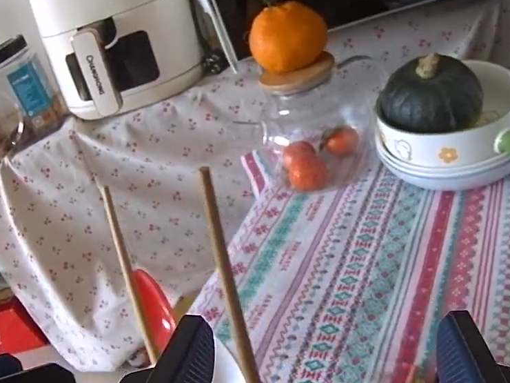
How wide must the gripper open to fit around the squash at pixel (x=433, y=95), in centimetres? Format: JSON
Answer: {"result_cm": 10.2}
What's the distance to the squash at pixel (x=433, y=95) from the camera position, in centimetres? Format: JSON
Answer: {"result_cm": 47.3}
